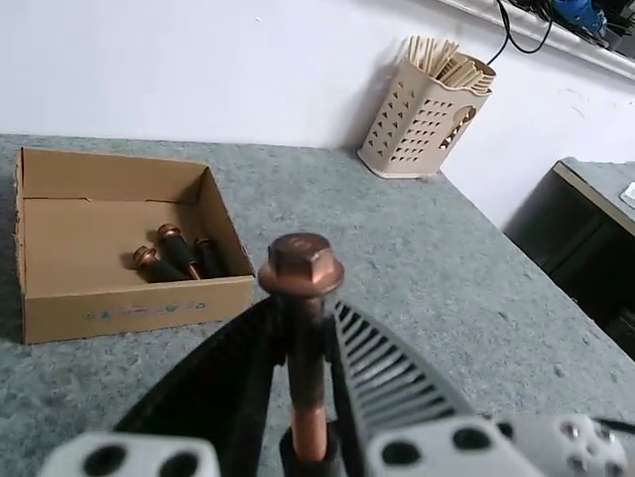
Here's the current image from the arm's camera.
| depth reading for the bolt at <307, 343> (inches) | 4.7 |
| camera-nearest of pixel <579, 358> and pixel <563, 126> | pixel <579, 358> |
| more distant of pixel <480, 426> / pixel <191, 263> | pixel <191, 263> |
